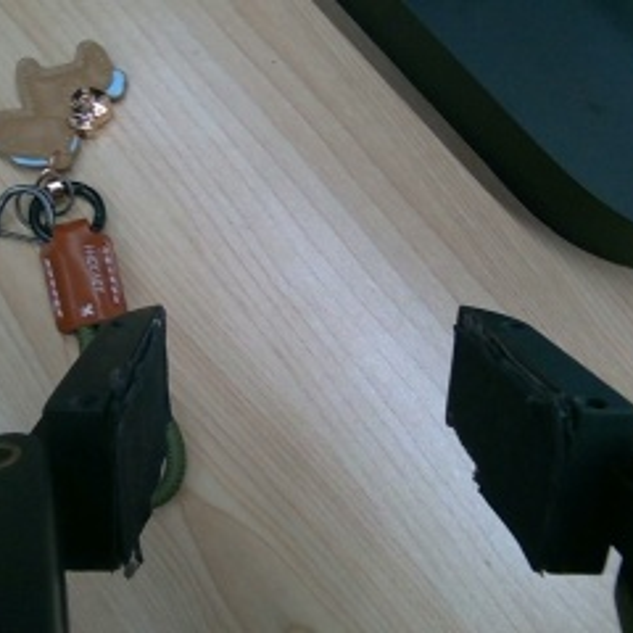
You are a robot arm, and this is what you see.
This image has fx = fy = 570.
Query: how wide would u say the orange tag at 77,257 is
Report lengths in cm. Return JSON.
Result: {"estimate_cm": 2.6}
Query: In the real world, how long is the orange tag at 77,257, in cm? Return JSON.
Result: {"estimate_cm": 3.8}
